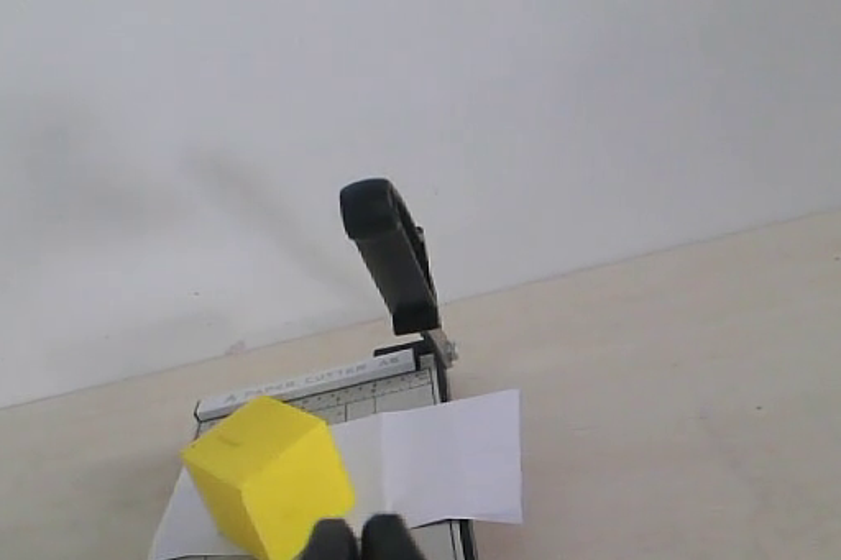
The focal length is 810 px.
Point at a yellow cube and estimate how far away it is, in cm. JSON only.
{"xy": [268, 473], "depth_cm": 40.8}
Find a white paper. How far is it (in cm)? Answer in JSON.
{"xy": [441, 462], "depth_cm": 46.4}
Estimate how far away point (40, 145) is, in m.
0.629
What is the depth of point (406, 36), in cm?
57.4
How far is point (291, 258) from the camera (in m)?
0.677
